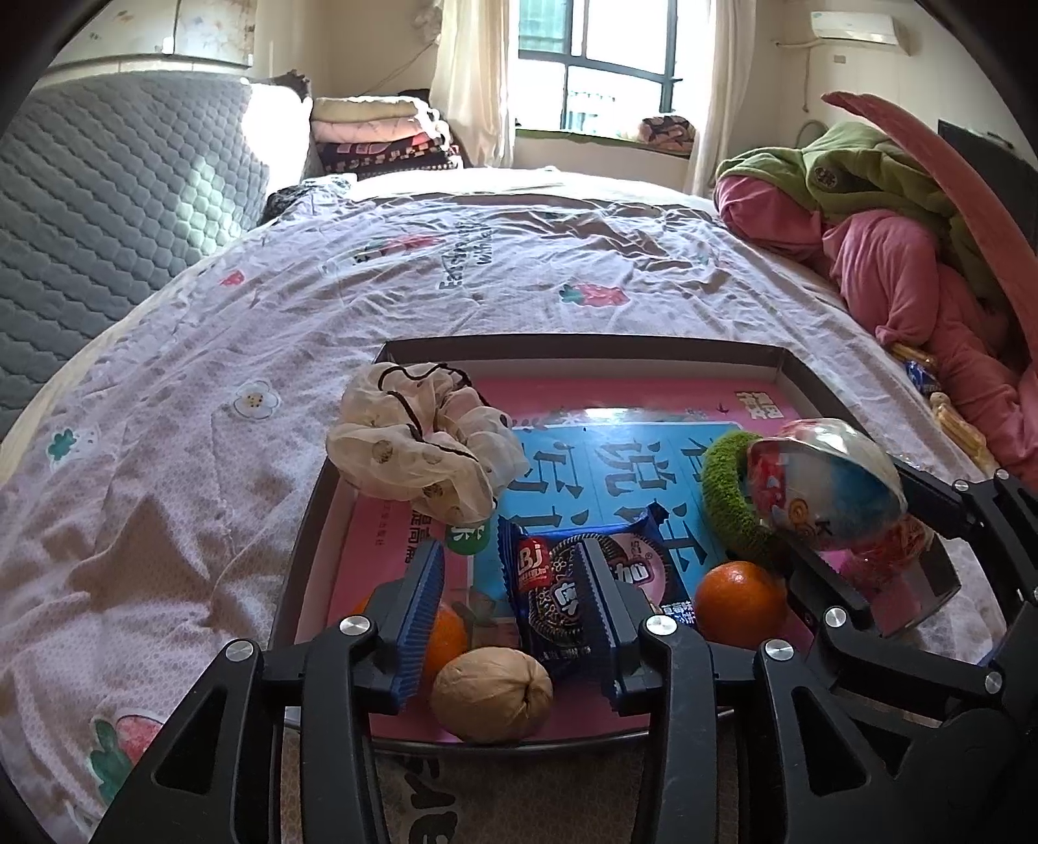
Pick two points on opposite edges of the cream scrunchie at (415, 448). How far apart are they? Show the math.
Physical size ≈ 8.4 cm
Opposite edges: (340, 403), (525, 472)
Apparent size = sqrt((525 - 340)^2 + (472 - 403)^2) = 197 px
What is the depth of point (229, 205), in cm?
69.5
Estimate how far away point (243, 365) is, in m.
0.259
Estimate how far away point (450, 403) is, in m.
0.190
